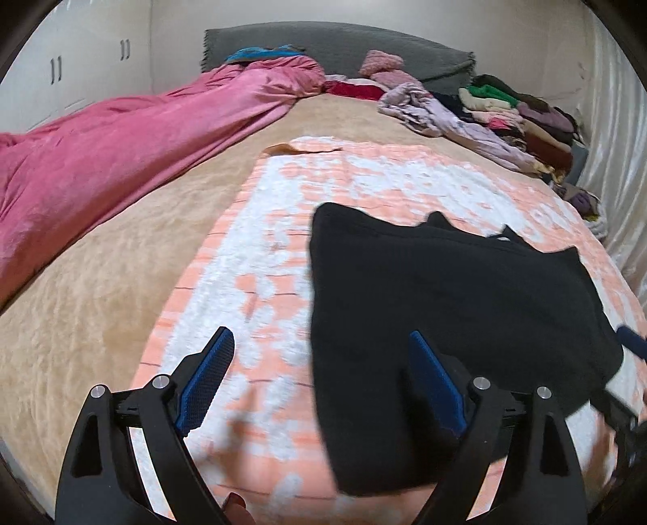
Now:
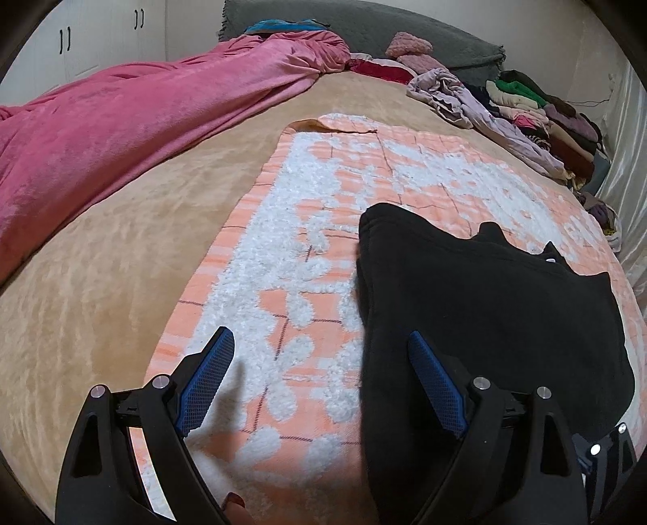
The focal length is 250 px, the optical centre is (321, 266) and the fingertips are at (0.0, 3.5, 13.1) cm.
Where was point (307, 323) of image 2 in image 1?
[270, 296]
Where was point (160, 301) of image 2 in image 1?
[160, 289]
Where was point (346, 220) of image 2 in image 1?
[306, 222]
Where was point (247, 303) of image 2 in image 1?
[226, 285]
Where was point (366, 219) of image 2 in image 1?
[315, 216]
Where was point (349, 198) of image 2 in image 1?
[309, 206]
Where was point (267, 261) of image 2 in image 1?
[242, 255]
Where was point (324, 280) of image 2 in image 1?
[285, 266]
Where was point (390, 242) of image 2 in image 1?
[331, 231]
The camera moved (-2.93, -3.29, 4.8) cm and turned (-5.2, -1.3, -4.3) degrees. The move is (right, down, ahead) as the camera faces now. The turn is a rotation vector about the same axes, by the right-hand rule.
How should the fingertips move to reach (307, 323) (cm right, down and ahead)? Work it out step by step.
Same point in image 1: (270, 296)
Lens distortion: small
Without the rotation = (270, 296) rotated by (5.2, 1.3, 4.3) degrees = (275, 269)
Shift in y = 269 - 323 = -54 px
Pixels from centre = 269 - 266 = 3 px
Depth = (focal length * move down - pixels from centre * move ahead) / shift = (250 * (-3.29) - 3 * 4.8) / (-54) = (-822.5 - 14.4) / (-54) = -836.9 / (-54) = 15.5 cm
Right of the camera = (x - centre x) * depth / focal length = (307 - 321) * 15.5 / 250 = -0.9 cm
Down from the camera = (y - centre y) * depth / focal length = (323 - 266) * 15.5 / 250 = 3.5 cm
Offset = (right, down, depth) - fingertips = (-0.9, 3.5, 15.5) - (0.0, 3.5, 13.1) = (-0.9, 0.0, 2.4) cm
Between the fingers? no
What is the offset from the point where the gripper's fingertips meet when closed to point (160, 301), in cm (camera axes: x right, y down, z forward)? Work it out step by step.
Same point in image 1: (160, 289)
Lens distortion: too large to triangulate
Depth: about 15.3 cm
Right of the camera: about -11.7 cm
Down from the camera: about 2.6 cm
Offset = (right, down, depth) - fingertips = (-11.7, 2.6, 15.3) - (0.0, 3.5, 13.1) = (-11.7, -0.9, 2.2) cm
Between the fingers? no
